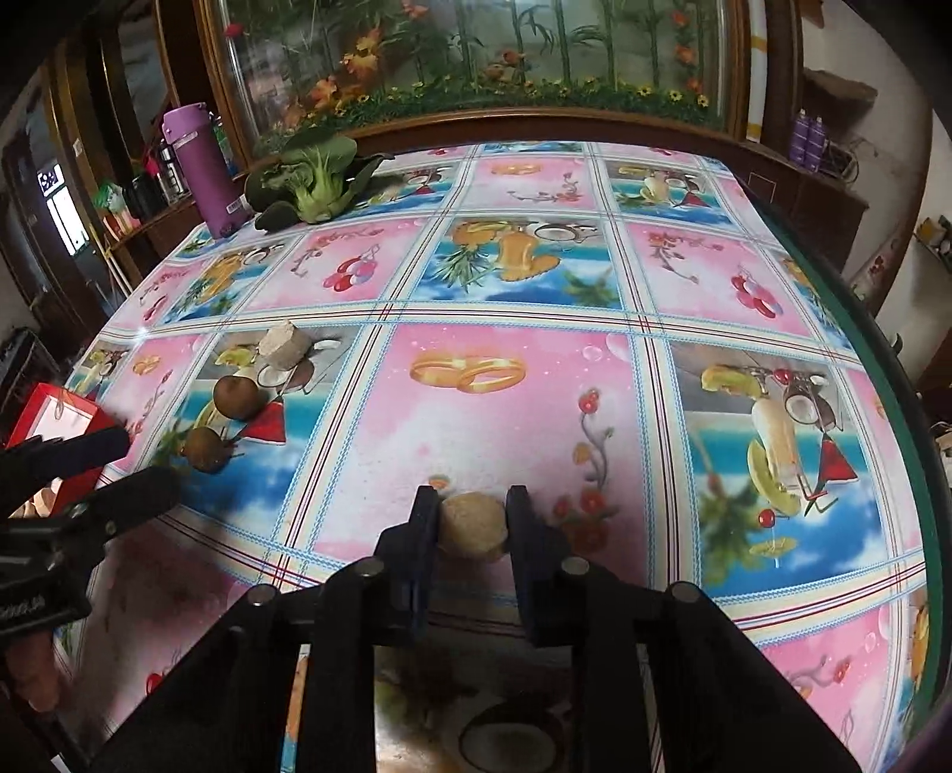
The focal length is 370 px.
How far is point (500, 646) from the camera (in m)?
0.095
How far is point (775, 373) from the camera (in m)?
0.144
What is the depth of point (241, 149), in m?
0.911
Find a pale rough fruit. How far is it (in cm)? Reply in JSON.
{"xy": [474, 530], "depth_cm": 10.8}
